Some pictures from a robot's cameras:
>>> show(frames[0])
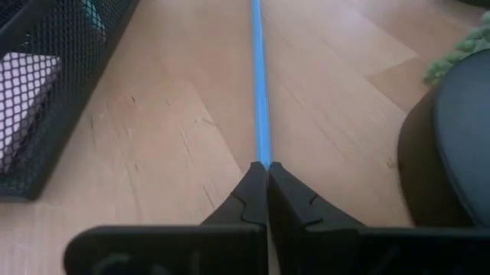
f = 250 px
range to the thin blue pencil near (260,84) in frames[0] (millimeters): 145
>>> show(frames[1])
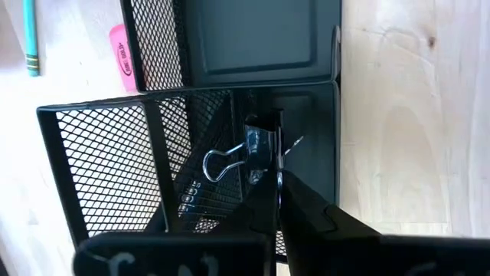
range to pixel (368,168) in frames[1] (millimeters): 153
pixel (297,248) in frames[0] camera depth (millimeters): 67
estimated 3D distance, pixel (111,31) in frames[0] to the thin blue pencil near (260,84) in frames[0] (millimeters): 114
